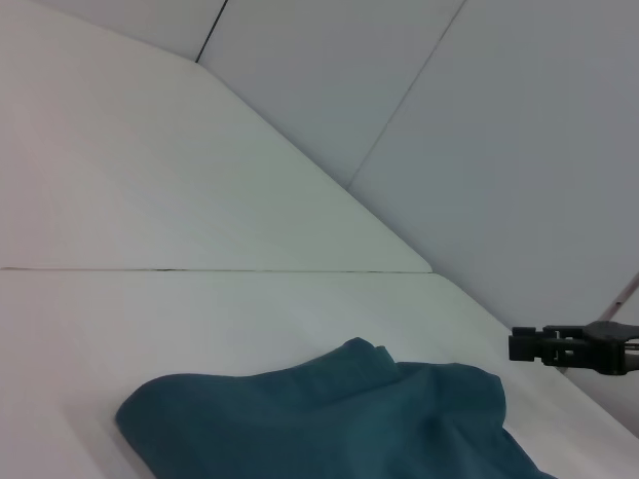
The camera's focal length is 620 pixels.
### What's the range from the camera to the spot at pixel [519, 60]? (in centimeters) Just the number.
79.9

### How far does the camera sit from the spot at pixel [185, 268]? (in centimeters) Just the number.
46.0

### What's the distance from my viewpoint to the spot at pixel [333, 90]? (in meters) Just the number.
0.956

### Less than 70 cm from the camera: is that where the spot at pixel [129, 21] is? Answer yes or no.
No

